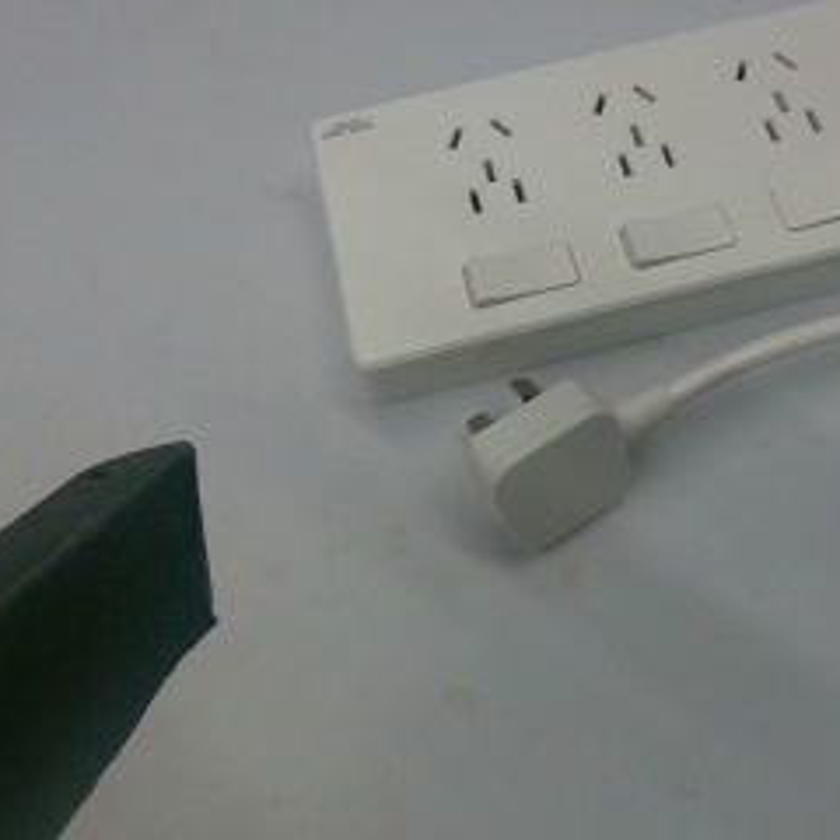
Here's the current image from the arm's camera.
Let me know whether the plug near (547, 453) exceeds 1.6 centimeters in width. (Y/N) Y
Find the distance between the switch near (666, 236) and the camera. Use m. around 0.206 meters
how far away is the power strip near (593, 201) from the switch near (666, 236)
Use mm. around 23 millimeters
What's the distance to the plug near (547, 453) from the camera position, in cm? around 17.8 centimeters
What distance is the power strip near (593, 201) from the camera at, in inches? around 8.4 inches
